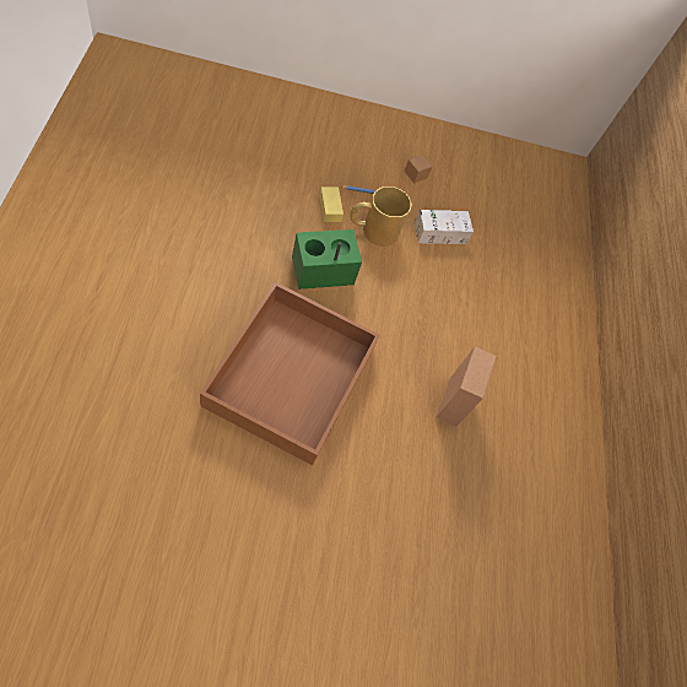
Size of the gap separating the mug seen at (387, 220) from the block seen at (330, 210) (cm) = 2
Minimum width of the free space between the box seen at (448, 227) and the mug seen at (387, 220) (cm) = 3
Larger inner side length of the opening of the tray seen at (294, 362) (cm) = 22
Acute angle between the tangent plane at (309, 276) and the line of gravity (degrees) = 0
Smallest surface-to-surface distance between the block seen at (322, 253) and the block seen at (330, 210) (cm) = 7
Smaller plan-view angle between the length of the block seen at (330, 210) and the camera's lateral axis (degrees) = 82
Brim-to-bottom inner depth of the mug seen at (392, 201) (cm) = 8
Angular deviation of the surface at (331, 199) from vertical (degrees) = 90
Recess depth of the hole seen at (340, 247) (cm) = 1
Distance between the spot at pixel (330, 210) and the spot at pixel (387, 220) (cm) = 12
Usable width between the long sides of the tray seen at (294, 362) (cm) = 18
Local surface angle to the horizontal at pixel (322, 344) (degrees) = 0
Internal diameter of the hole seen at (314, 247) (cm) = 4
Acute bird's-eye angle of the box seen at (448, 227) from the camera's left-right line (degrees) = 6
